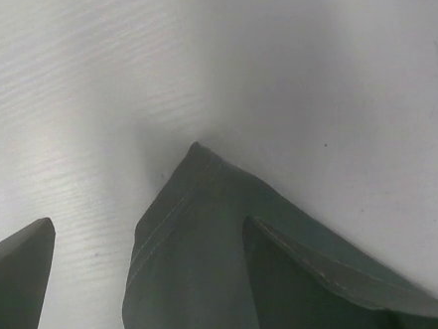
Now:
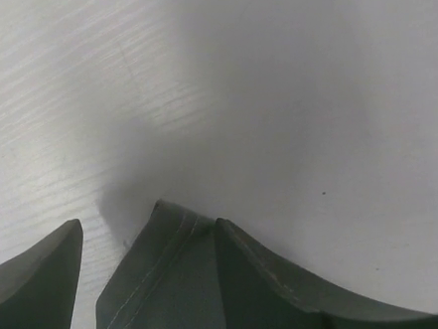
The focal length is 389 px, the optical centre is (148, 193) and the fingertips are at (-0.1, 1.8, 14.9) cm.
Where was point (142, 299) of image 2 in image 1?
[173, 224]
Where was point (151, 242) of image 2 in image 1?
[184, 176]
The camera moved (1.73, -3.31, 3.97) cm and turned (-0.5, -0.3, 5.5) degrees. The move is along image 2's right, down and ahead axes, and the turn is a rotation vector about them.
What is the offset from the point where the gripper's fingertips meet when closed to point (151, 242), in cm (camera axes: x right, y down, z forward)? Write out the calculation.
In image 1: (184, 176)
Lens distortion: small
Corrected for the turn = (184, 176) rotated by (0.5, 0.3, -5.5) degrees = (184, 169)
Disparity in y = 169 - 242 = -73 px
Pixels from centre = 169 - 193 = -24 px
Depth = (focal length * move down - pixels from centre * move ahead) / disparity = (389 * (-3.31) - (-24) * 3.97) / (-73) = (-1287.59 - (-95.28)) / (-73) = -1192.31 / (-73) = 16.3 cm
Right of the camera = (x - centre x) * depth / focal length = (151 - 148) * 16.3 / 389 = 0.1 cm
Down from the camera = (y - centre y) * depth / focal length = (242 - 193) * 16.3 / 389 = 2.1 cm
Offset = (right, down, depth) - fingertips = (0.1, 2.1, 16.3) - (-0.1, 1.8, 14.9) = (0.2, 0.3, 1.4) cm
Between the fingers? maybe
